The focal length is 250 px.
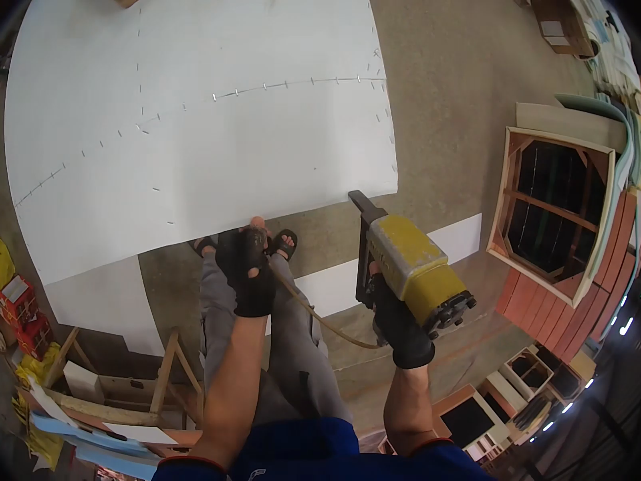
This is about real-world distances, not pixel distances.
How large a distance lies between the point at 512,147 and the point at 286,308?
6.610ft

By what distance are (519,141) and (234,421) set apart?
7.710ft

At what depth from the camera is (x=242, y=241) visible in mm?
296

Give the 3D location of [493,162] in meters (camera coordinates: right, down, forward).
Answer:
(1.340, -0.607, 1.494)

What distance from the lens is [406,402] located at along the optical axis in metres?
0.27

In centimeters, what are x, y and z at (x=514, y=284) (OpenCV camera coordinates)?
(206.9, 46.4, 200.3)

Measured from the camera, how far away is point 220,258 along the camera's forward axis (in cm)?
30.9

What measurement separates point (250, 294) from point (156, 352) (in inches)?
62.34

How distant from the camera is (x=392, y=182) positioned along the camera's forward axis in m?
0.33

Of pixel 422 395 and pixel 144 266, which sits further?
pixel 144 266

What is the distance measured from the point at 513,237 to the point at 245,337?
2214 mm

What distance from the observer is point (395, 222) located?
237 mm

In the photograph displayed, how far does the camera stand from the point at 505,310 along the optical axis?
2247 millimetres

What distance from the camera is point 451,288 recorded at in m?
0.17

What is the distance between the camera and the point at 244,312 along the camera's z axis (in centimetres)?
31.6

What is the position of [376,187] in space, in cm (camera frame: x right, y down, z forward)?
(7.6, -7.2, 32.6)

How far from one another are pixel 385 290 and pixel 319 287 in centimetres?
94.2

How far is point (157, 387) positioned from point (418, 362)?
1.20 meters

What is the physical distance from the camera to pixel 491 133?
1.38 meters
